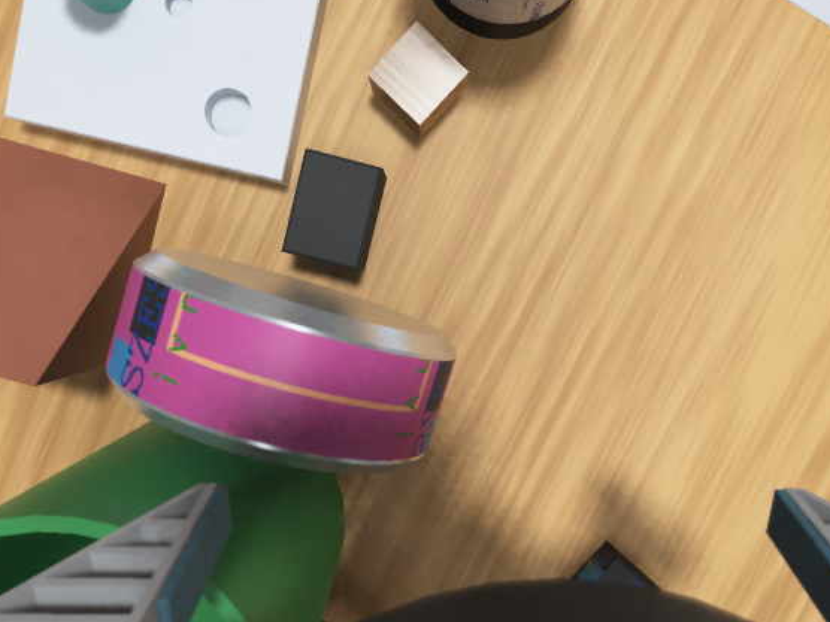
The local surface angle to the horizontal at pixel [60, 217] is 43 deg.
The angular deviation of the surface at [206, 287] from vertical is 41 deg.
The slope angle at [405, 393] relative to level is 48 deg.
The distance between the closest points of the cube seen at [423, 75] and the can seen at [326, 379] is 0.05 m.
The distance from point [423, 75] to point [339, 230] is 0.05 m.
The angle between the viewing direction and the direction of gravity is 4 deg.
